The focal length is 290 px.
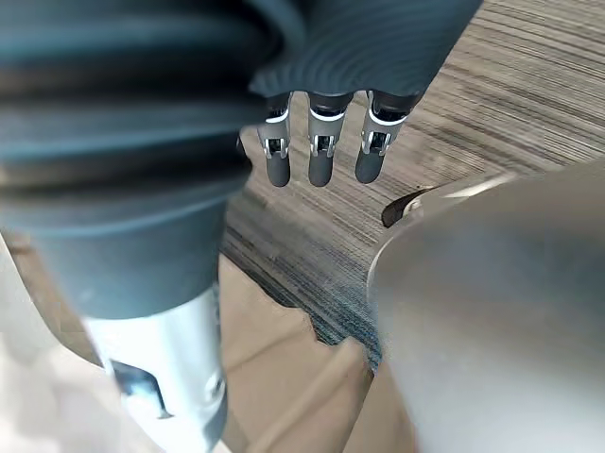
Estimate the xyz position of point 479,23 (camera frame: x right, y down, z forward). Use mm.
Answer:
(322, -376, 493)

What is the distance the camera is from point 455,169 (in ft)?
1.716

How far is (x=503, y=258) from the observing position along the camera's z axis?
0.444ft

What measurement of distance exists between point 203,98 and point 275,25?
20mm

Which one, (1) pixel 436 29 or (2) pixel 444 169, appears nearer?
(1) pixel 436 29

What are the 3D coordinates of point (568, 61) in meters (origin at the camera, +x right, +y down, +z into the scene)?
(0.431, -0.278, 0.438)

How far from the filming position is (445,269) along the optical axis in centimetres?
15.0

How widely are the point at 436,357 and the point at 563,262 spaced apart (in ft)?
0.223

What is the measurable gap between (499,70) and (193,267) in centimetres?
63.3

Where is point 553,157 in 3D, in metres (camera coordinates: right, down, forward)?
(0.416, -0.130, 0.456)

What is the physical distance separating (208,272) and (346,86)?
6.1 centimetres

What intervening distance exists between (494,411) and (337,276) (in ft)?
1.744

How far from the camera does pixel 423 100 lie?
21.35 inches

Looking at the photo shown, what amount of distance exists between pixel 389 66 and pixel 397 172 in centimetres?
53.8

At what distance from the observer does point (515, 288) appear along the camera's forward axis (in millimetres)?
125

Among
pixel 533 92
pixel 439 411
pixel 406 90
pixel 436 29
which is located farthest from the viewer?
pixel 533 92

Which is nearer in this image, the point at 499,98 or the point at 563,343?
the point at 563,343

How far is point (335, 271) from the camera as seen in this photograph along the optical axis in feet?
2.119

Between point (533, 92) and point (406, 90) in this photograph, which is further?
point (533, 92)

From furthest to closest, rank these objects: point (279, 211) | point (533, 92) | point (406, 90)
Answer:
point (279, 211), point (533, 92), point (406, 90)

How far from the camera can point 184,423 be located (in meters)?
0.078

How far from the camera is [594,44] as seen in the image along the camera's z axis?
420mm

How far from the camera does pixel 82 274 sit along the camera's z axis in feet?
0.183
